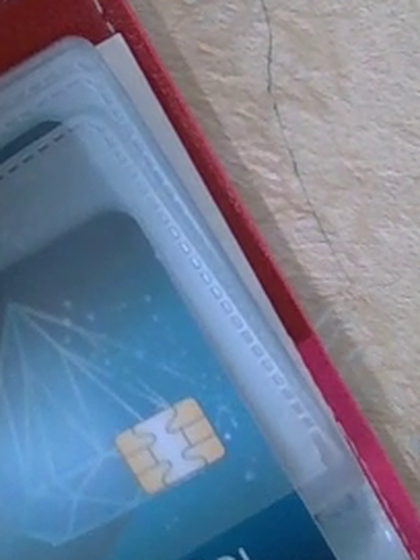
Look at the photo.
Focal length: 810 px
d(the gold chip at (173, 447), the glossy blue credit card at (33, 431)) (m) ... 0.017
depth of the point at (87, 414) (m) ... 0.097
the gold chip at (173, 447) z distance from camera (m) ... 0.098
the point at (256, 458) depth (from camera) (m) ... 0.099
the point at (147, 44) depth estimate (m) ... 0.096
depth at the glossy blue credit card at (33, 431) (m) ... 0.097
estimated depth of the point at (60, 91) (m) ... 0.088
